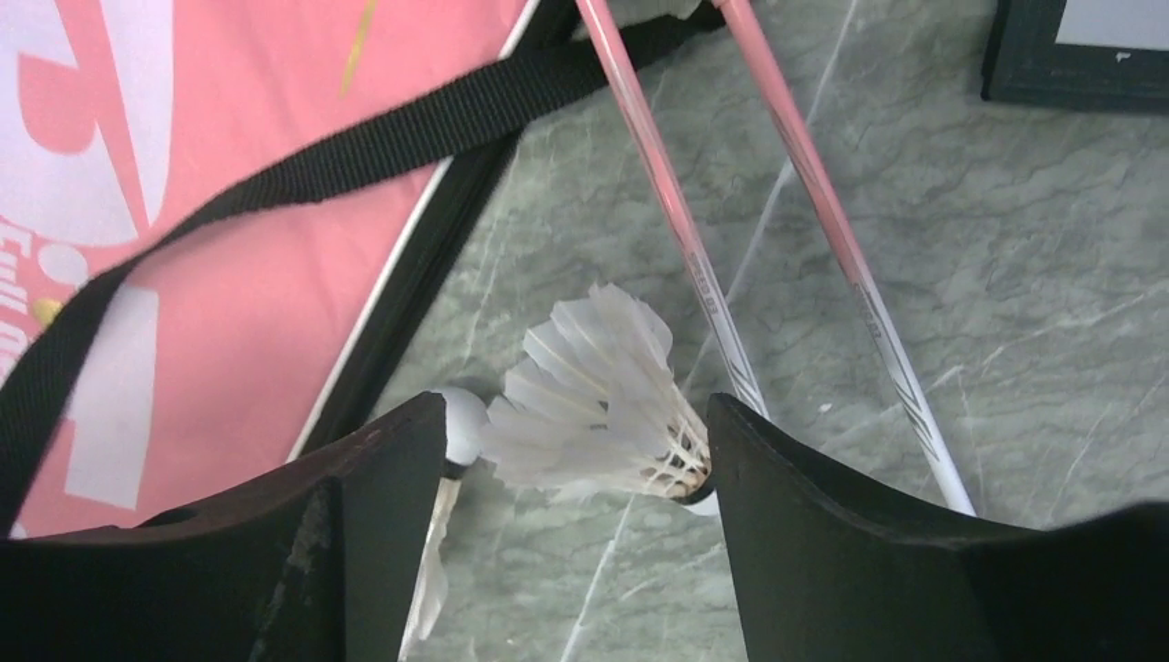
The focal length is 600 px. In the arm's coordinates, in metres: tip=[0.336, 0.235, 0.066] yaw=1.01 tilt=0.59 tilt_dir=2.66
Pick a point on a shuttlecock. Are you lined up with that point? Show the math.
Shuttlecock: pixel (594, 428)
Spot straight below the gripper: (583, 358)
Gap right in the image ≈ 0.003 m
Gap up in the image ≈ -0.017 m
Image right, in the arm's axes = (cos(yaw), sin(yaw)) = (cos(1.01), sin(1.01)) = (0.532, 0.847)
Image up, in the arm's axes = (-sin(yaw), cos(yaw)) = (-0.847, 0.532)
Move = gap right × image right + gap up × image up = 0.003 × (0.532, 0.847) + (-0.017) × (-0.847, 0.532) = (0.016, -0.007) m
New position = tip + move = (0.336, 0.235) + (0.016, -0.007) = (0.352, 0.228) m
Distance to move = √(0.016² + (-0.007)²) = 0.017 m
Lined up (within 0.02 m)? 0.017 < 0.02, so yes
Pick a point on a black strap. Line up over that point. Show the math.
Black strap: pixel (509, 93)
Spot straight below the gripper: (583, 358)
Gap right in the image ≈ -0.020 m
Gap up in the image ≈ 0.076 m
Image right, in the arm's axes = (cos(yaw), sin(yaw)) = (cos(1.01), sin(1.01)) = (0.532, 0.847)
Image up, in the arm's axes = (-sin(yaw), cos(yaw)) = (-0.847, 0.532)
Move = gap right × image right + gap up × image up = -0.020 × (0.532, 0.847) + 0.076 × (-0.847, 0.532) = (-0.075, 0.023) m
New position = tip + move = (0.336, 0.235) + (-0.075, 0.023) = (0.261, 0.258) m
Distance to move = √((-0.075)² + 0.023²) = 0.078 m
Already lined up (within 0.02 m)? 0.078 ≥ 0.02, so no
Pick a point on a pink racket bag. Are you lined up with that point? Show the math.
Pink racket bag: pixel (257, 145)
Spot straight below the gripper: (583, 358)
Gap right in the image ≈ -0.096 m
Gap up in the image ≈ 0.063 m
Image right, in the arm's axes = (cos(yaw), sin(yaw)) = (cos(1.01), sin(1.01)) = (0.532, 0.847)
Image up, in the arm's axes = (-sin(yaw), cos(yaw)) = (-0.847, 0.532)
Move = gap right × image right + gap up × image up = -0.096 × (0.532, 0.847) + 0.063 × (-0.847, 0.532) = (-0.104, -0.048) m
New position = tip + move = (0.336, 0.235) + (-0.104, -0.048) = (0.232, 0.187) m
Distance to move = √((-0.104)² + (-0.048)²) = 0.115 m
Lined up (within 0.02 m)? 0.115 ≥ 0.02, so no
